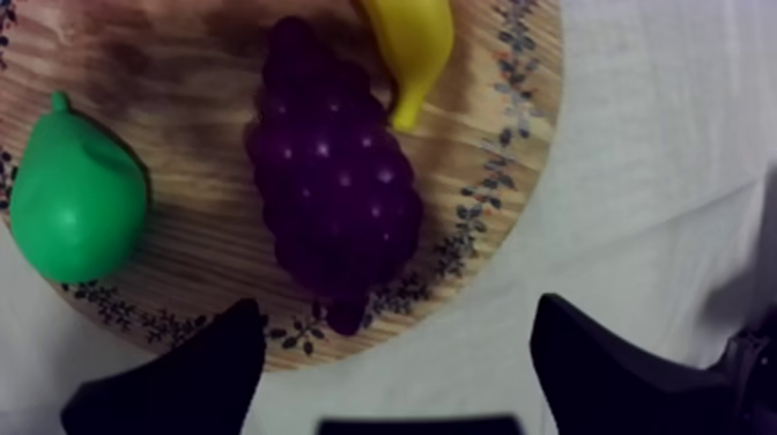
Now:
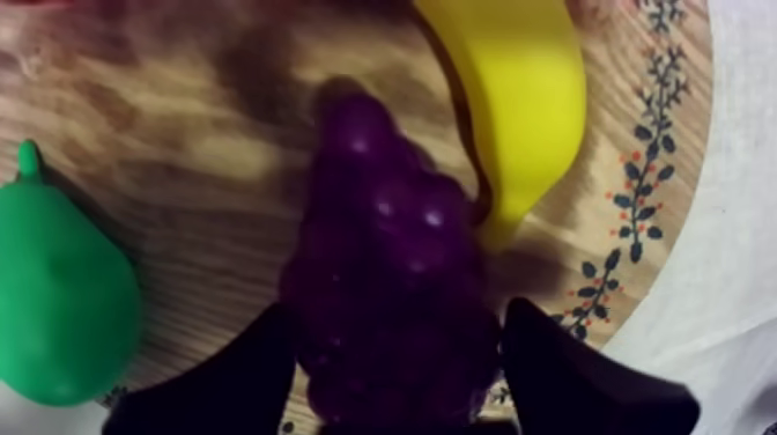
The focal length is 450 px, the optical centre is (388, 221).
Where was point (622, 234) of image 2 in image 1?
[508, 114]
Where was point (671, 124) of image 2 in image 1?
[527, 29]
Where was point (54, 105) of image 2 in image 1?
[84, 62]
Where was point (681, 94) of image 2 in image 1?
[531, 7]
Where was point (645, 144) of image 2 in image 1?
[510, 44]
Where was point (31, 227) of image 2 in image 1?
[69, 130]
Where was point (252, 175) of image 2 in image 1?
[230, 93]
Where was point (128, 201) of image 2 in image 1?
[138, 127]
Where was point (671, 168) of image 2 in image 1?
[536, 61]
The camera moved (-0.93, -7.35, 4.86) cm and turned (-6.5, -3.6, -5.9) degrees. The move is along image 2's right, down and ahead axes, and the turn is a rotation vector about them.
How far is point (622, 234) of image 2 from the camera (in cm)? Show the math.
Match in image 1: (508, 114)
Lens distortion: too large to triangulate
Depth: about 15.0 cm
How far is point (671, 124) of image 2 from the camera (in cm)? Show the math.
Match in image 1: (527, 29)
Lens distortion: too large to triangulate
Depth: about 13.2 cm
